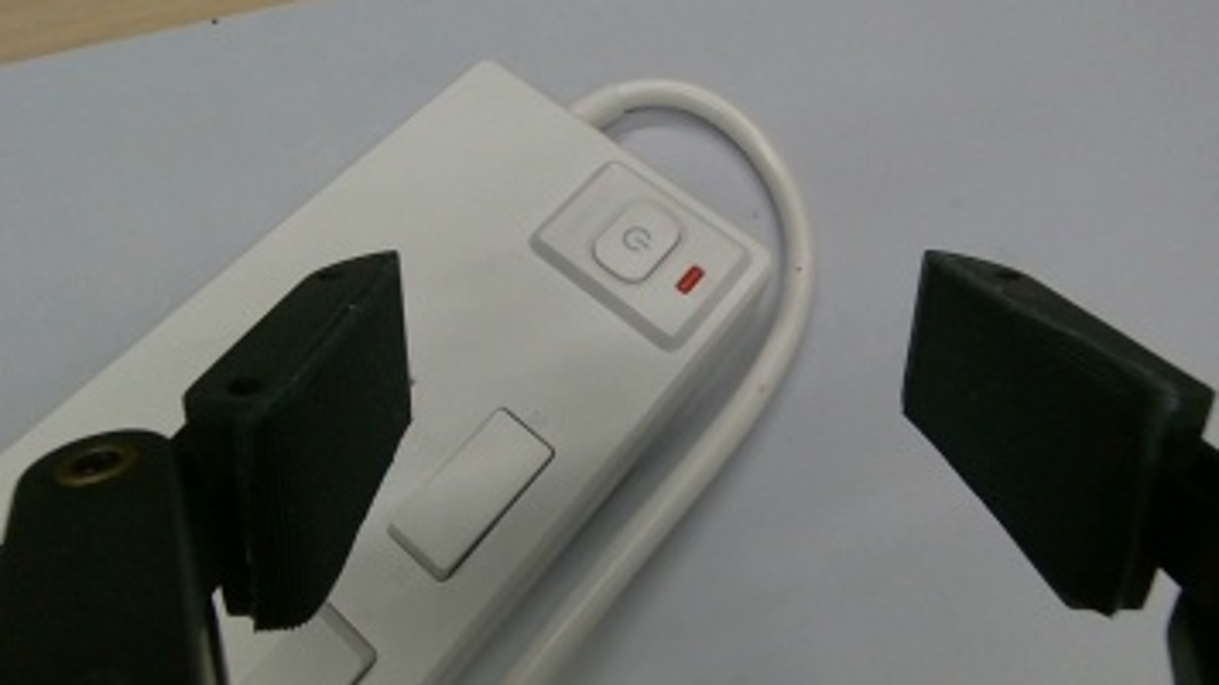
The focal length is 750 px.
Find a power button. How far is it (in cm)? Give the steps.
Pixel: (631, 244)
Edges: (615, 220), (659, 263)
Size in pixels = sqrt((659 - 615)^2 + (263 - 220)^2) = 62 px
Actual size: about 1.3 cm
Distance from the camera = focal length * actual size / size in pixels = 750 * 1.3 / 62 = 15.7 cm
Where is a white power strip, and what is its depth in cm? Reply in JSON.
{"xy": [450, 450], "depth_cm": 13.6}
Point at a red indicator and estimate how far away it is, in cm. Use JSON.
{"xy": [693, 282], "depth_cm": 15.0}
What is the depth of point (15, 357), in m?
0.167
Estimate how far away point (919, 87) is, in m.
0.210
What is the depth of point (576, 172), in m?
0.164
